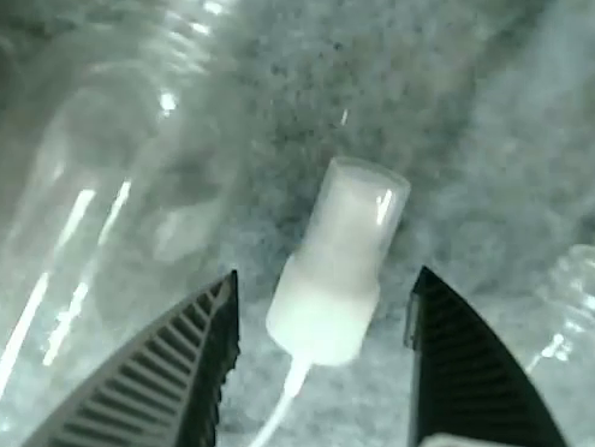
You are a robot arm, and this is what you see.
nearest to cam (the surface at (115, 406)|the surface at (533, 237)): The surface at (115, 406)
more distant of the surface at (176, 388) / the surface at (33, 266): The surface at (33, 266)
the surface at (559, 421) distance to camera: 16 centimeters
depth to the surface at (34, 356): 16 centimeters
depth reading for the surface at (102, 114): 13 centimeters
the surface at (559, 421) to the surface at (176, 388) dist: 12 centimeters
